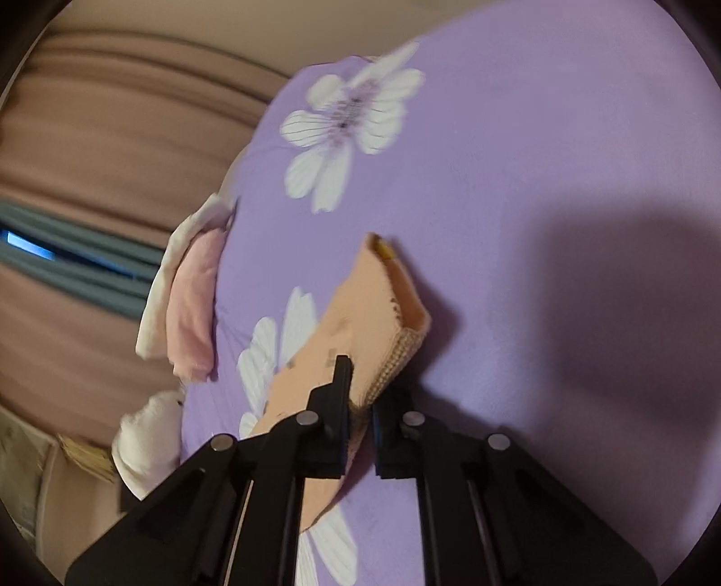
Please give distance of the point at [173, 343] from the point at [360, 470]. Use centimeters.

37.6 cm.

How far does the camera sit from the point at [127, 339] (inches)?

39.7 in.

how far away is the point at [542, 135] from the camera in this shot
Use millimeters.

88 mm.

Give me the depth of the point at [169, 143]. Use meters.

0.836 m.

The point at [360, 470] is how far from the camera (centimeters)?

12.9 cm.

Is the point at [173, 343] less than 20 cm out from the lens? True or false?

False.

